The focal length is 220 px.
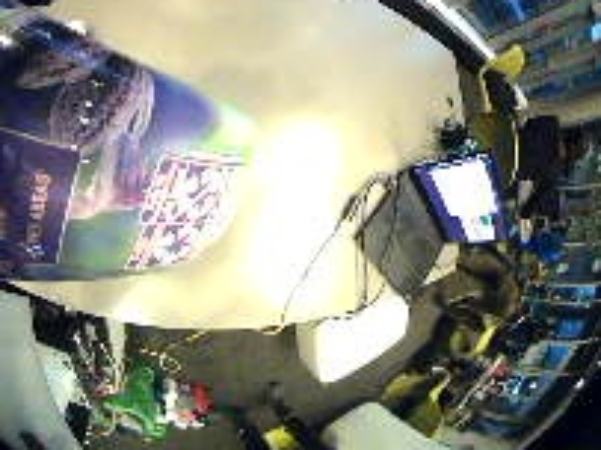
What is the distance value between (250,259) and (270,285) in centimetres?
7.6

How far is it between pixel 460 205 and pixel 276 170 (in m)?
0.53

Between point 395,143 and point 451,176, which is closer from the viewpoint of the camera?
point 451,176

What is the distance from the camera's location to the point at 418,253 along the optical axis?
2.199 ft

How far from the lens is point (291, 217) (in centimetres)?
46.1

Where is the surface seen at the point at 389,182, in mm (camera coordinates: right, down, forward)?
(232, -98, 567)

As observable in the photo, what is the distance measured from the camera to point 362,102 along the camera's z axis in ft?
1.61

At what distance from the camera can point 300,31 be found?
0.38m

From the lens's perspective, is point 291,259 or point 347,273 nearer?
point 291,259

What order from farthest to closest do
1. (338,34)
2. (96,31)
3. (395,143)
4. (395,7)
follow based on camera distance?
(395,7) > (395,143) > (338,34) > (96,31)

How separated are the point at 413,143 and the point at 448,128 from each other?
177mm

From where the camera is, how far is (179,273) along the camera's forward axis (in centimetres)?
38.5

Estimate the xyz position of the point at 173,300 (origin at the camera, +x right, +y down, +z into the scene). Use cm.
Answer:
(-22.5, 15.8, 39.0)

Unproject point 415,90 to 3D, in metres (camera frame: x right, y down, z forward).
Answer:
(0.388, -0.386, 0.584)

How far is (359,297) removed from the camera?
1.963 ft

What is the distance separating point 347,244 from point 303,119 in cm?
30.3

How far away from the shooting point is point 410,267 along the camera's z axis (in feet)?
2.17

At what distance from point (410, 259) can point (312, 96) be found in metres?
0.53

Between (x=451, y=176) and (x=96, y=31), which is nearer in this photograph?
(x=96, y=31)

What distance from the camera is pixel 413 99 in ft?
1.91

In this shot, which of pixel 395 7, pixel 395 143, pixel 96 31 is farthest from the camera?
pixel 395 7

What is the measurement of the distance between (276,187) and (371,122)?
0.986 ft

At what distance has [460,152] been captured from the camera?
629 mm
